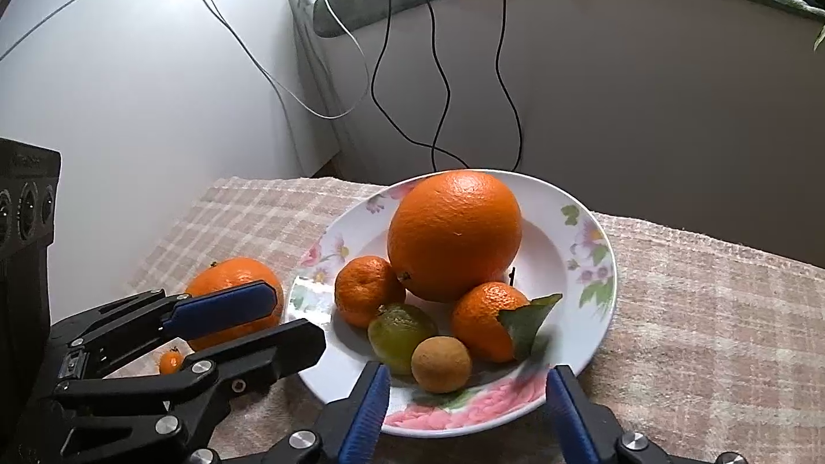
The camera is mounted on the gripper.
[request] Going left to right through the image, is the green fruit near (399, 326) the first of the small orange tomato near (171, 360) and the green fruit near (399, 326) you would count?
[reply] no
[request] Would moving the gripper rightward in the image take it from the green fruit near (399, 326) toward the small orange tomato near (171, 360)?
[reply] no
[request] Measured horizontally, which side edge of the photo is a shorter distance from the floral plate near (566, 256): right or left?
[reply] right
